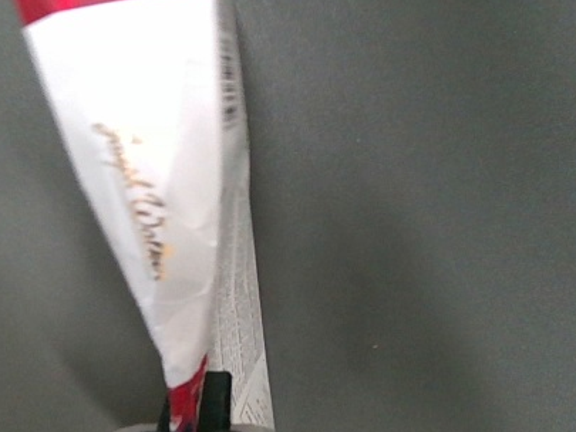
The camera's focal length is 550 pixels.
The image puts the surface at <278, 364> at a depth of 231 millimeters.
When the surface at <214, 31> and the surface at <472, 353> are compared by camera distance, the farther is the surface at <472, 353>.
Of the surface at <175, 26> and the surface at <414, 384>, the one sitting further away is the surface at <414, 384>.
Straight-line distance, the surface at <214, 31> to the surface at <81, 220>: 128 millimeters.
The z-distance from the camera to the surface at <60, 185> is 211 millimeters.
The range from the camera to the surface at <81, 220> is 214 millimeters.
